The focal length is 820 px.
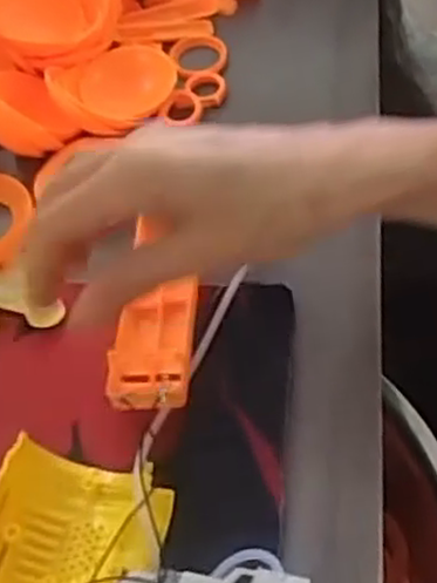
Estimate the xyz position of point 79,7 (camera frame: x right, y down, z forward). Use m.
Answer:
(-0.081, -0.166, 0.472)

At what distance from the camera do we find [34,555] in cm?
34.2

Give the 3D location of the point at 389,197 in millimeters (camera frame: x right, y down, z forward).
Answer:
(63, -34, 291)

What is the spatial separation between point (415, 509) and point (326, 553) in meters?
0.22

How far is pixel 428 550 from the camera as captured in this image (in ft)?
1.81

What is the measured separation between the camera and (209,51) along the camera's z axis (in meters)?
0.50

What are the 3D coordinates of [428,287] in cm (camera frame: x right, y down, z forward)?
(12.2, -0.2, 46.6)

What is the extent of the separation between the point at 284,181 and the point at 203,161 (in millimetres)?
30

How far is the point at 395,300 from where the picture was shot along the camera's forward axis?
1.544 feet

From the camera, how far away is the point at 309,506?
0.35 m

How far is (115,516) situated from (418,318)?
0.705 feet

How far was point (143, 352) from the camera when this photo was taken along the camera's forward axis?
1.190 feet

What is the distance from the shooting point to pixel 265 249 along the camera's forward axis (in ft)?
0.99

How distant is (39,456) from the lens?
0.35 m

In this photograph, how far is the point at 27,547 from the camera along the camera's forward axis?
0.34 meters
